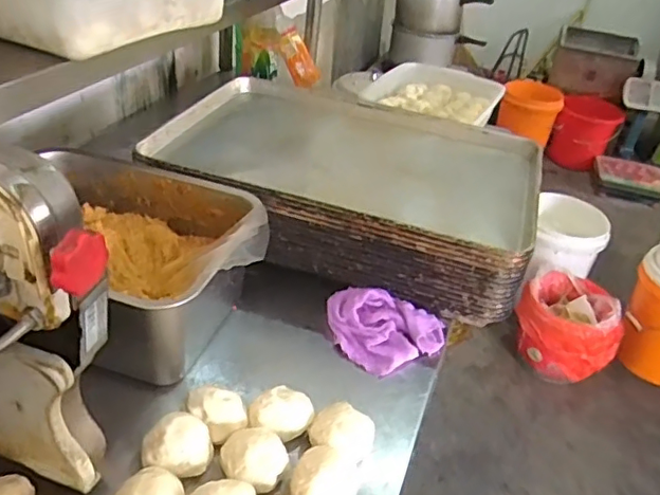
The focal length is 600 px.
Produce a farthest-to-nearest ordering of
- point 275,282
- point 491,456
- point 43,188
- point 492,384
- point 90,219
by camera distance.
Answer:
point 492,384 > point 491,456 > point 275,282 > point 90,219 > point 43,188

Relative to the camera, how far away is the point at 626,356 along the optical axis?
2.05 m

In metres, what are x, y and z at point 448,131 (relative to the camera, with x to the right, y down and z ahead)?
(0.219, -0.213, 1.110)

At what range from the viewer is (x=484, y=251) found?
789mm

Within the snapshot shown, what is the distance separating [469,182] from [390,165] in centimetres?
13.7

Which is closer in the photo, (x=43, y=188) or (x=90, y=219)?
(x=43, y=188)

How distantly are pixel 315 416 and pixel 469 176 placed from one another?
0.53m

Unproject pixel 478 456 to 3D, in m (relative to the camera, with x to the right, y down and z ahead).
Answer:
(0.417, 0.586, 1.693)

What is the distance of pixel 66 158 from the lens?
2.857 ft

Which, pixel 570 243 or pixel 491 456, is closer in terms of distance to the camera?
pixel 491 456

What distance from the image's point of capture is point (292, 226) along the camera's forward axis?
87.4cm

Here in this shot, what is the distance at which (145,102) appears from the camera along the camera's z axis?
1423 mm

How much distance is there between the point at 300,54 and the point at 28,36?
0.84 metres

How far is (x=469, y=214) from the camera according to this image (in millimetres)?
932

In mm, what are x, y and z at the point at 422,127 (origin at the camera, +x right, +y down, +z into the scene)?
(172, -223, 1120)

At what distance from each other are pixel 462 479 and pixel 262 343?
100.2 cm

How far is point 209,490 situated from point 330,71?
2.24 m

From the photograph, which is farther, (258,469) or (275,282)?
(275,282)

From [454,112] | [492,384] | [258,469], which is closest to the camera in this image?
[258,469]

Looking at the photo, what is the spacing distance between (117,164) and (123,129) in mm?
572

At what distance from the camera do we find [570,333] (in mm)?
1772

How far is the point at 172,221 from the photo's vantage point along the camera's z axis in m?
0.87

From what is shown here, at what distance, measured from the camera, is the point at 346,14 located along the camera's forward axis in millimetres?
2567
